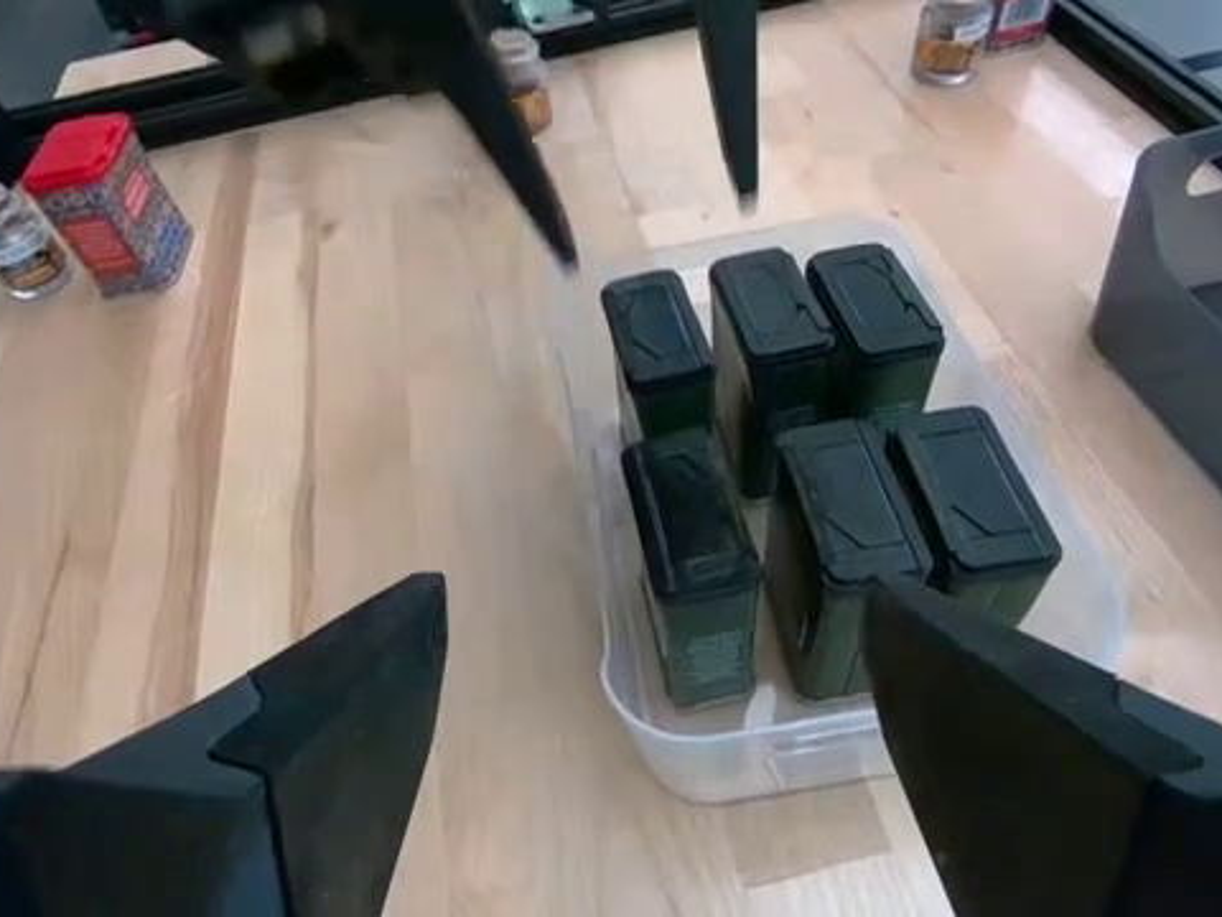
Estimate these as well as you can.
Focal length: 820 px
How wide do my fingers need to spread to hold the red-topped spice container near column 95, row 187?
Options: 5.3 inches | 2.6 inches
2.6 inches
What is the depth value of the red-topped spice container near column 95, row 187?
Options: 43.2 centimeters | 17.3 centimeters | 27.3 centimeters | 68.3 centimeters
43.2 centimeters
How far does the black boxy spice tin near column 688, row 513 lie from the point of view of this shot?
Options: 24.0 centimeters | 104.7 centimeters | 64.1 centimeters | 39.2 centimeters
24.0 centimeters
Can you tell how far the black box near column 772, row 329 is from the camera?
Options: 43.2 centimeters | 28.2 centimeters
28.2 centimeters
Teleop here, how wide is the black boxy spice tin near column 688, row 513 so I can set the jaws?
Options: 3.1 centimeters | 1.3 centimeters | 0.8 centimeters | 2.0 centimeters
3.1 centimeters
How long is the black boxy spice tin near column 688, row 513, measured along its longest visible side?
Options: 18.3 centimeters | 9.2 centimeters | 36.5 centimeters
9.2 centimeters
